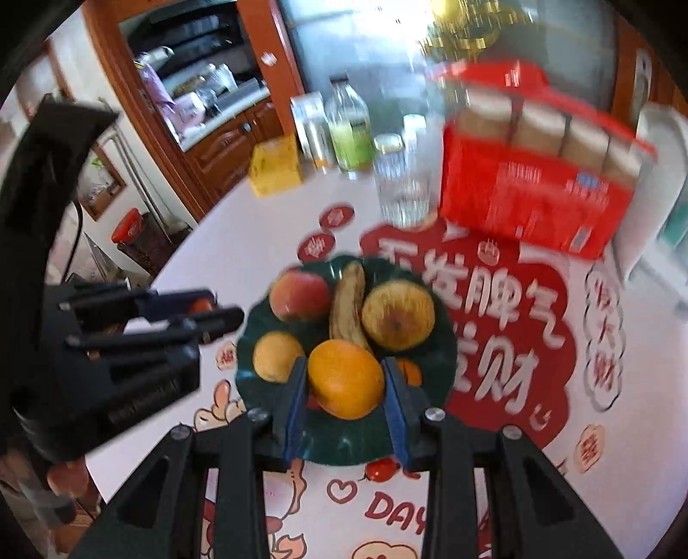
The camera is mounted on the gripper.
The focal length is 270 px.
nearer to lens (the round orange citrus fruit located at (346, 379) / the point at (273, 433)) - The point at (273, 433).
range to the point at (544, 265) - 29 centimetres.
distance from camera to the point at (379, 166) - 39 centimetres.
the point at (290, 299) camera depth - 27 centimetres.
